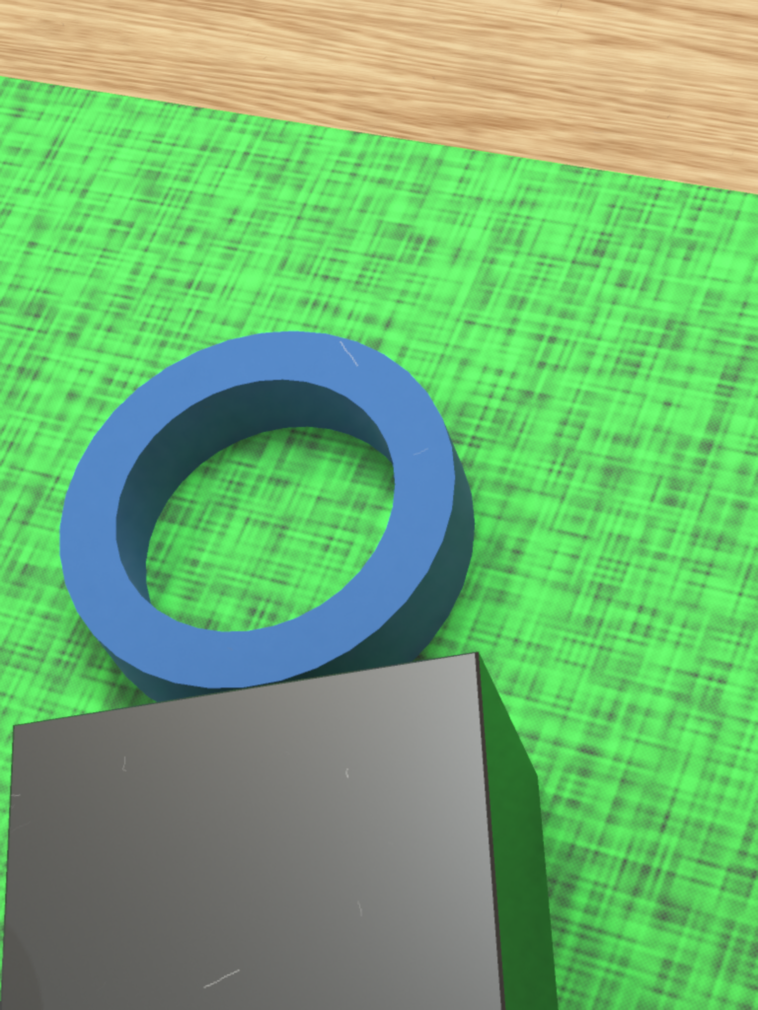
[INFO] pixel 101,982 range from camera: 0.482 m
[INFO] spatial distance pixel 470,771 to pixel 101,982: 0.090 m
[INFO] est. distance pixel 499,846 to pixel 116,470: 0.177 m
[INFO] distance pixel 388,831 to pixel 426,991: 0.037 m
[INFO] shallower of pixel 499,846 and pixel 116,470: Pixel 499,846
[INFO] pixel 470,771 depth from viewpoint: 0.486 m
